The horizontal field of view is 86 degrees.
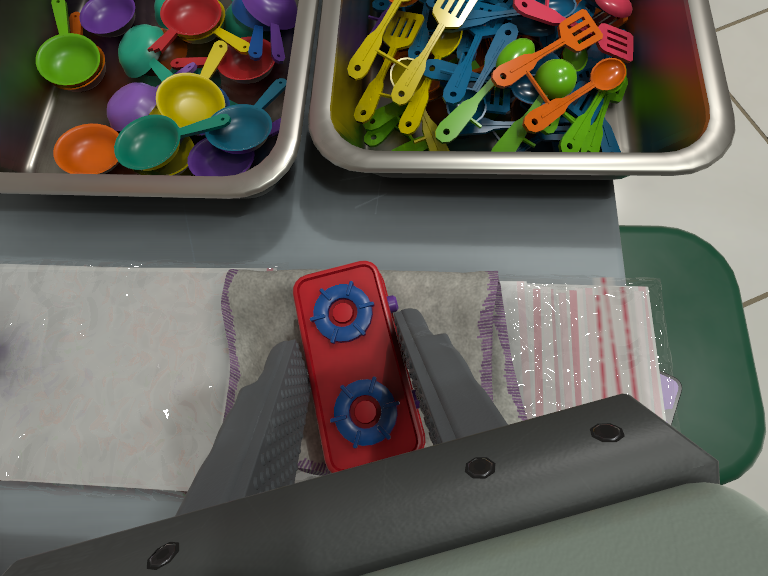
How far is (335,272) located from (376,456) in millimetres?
82

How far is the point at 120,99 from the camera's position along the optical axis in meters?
0.274

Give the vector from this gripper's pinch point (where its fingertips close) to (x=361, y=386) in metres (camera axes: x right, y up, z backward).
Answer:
(0.005, -0.014, 0.010)

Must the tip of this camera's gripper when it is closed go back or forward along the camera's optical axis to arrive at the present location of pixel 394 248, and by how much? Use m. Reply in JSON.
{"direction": "forward", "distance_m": 0.071}

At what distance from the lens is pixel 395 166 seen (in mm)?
213

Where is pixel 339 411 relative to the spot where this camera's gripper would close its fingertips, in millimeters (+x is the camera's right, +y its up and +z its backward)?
(-4, -24, 13)

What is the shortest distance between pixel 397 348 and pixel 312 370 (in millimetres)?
38

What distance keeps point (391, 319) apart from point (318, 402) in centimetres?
4.7

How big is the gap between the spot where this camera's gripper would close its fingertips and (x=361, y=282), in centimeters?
3.1

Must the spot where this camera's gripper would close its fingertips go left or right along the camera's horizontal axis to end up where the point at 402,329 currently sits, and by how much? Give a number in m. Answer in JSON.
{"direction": "right", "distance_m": 0.021}

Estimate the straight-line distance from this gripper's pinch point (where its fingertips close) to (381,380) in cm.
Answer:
1.9

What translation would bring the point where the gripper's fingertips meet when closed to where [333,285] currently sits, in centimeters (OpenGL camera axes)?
(-0.9, 2.9, -0.8)

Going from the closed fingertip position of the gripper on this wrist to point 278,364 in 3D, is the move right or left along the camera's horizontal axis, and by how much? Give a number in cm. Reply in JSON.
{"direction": "left", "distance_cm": 2.5}

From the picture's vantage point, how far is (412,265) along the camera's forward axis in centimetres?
25.0

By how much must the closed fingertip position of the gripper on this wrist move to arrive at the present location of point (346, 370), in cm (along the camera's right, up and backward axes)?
(-0.2, -0.8, 0.4)

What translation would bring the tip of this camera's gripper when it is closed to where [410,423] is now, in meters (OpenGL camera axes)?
(0.025, -0.029, 0.012)

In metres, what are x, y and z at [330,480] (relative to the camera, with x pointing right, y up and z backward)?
(-0.009, -0.033, -0.070)

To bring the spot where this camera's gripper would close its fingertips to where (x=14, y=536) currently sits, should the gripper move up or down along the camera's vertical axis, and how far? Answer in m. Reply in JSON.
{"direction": "down", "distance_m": 0.106}

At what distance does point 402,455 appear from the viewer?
7.2cm

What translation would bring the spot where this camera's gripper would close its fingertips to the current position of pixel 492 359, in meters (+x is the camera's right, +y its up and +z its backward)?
(0.071, -0.010, -0.032)
